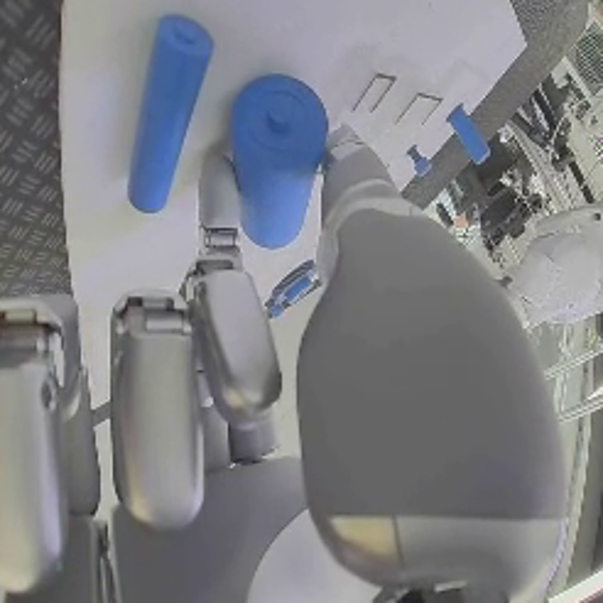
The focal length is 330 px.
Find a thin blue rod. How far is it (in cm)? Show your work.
Location: (167, 113)
Opposite edges: (149, 213), (187, 18)
Size in pixels = sqrt((187 - 149)^2 + (213 - 18)^2) = 199 px
Actual size: about 4.9 cm
Depth = focal length * actual size / size in pixels = 330 * 4.9 / 199 = 8.1 cm
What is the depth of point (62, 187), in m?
0.092
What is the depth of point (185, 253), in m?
0.171
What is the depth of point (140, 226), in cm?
13.1
